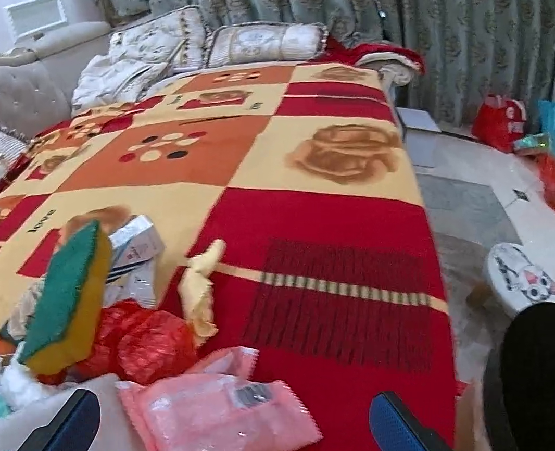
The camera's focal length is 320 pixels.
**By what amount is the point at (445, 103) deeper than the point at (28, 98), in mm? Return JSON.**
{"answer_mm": 686}

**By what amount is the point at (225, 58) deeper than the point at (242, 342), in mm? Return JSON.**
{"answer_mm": 1372}

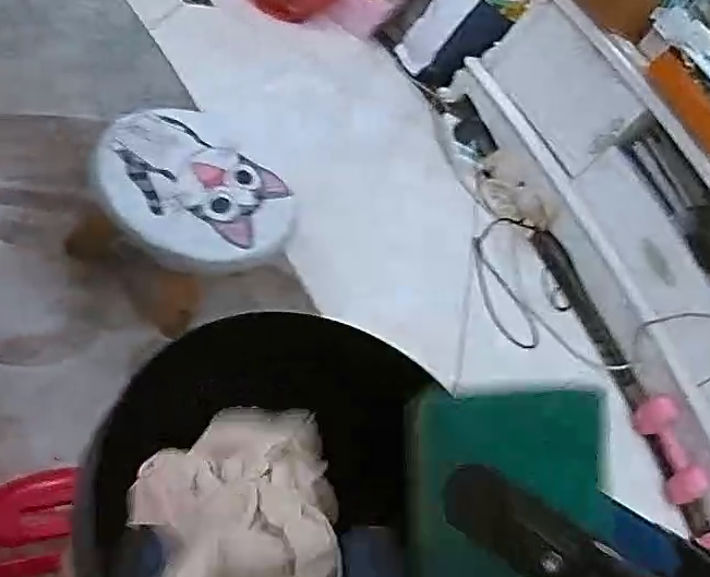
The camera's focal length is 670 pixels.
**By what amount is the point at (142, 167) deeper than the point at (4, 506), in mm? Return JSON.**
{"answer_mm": 371}

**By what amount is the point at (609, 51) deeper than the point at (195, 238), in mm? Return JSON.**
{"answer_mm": 615}

